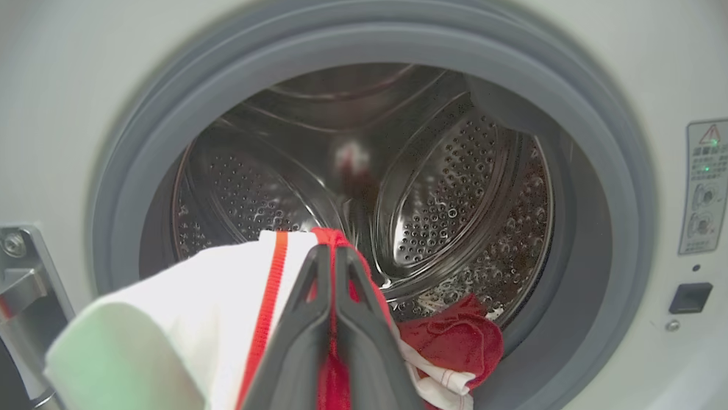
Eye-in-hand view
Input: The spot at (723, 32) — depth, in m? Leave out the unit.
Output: 0.144
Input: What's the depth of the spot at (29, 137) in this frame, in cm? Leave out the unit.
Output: 15.8
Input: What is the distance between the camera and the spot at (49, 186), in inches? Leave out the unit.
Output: 6.6
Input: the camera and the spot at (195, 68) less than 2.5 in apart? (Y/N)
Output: N
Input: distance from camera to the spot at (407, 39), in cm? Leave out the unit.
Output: 14.5
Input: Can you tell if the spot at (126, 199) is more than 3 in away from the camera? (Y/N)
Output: Y
